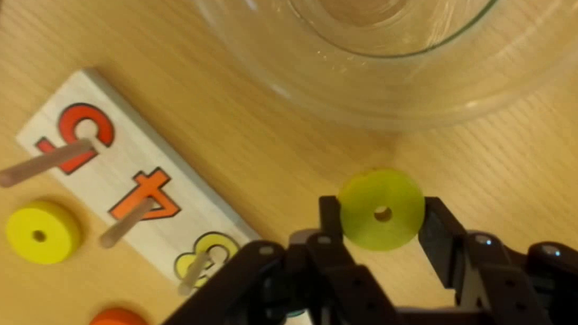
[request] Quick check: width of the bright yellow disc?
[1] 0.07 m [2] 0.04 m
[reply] [2]
